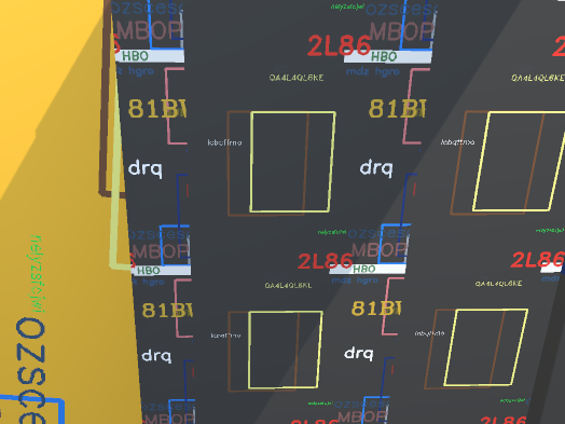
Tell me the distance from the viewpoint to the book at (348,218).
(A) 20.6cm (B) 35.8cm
(A) 20.6cm
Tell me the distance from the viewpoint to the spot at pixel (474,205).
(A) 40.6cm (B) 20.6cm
(B) 20.6cm
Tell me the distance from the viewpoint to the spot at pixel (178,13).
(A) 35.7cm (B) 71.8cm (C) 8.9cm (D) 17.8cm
(D) 17.8cm
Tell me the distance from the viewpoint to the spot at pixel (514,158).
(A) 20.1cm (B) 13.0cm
(A) 20.1cm
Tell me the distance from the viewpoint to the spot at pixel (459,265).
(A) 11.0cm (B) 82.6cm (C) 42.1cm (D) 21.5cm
(D) 21.5cm
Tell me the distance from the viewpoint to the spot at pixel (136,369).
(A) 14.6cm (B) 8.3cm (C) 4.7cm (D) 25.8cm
(D) 25.8cm
